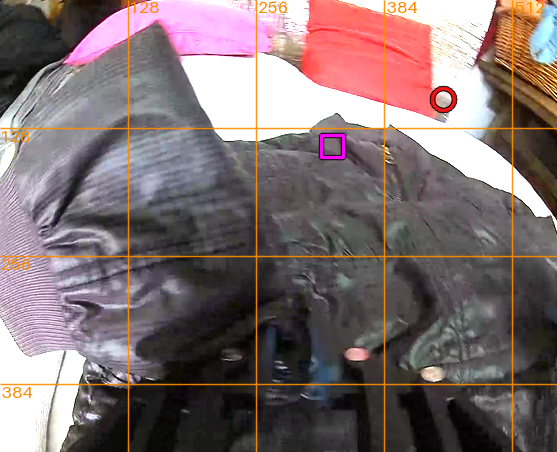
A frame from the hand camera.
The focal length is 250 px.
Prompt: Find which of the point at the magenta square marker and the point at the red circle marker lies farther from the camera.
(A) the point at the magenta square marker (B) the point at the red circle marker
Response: B

